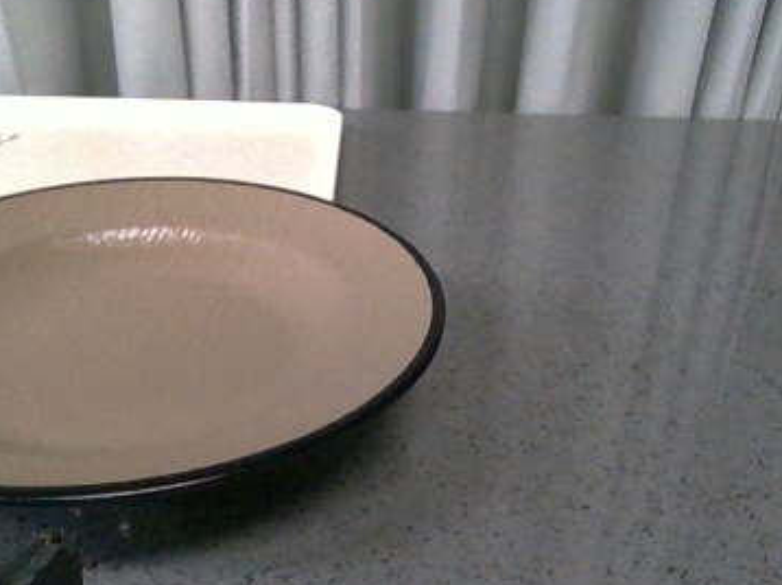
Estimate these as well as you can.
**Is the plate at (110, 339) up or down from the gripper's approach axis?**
down

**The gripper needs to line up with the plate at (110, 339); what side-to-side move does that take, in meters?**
0.099 meters left

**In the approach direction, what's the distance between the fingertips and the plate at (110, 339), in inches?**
8.6 inches

